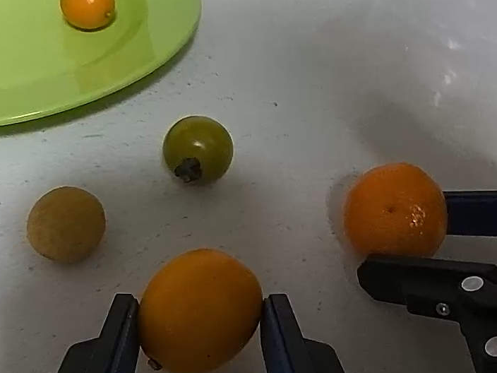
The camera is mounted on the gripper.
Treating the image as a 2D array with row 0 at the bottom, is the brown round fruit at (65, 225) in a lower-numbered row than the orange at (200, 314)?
no
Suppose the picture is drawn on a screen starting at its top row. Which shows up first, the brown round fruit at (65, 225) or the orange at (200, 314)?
the brown round fruit
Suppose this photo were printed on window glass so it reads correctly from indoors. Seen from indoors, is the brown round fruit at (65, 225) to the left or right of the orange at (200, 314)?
left
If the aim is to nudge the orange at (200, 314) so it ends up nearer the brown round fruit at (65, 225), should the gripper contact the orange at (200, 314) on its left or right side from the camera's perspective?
right
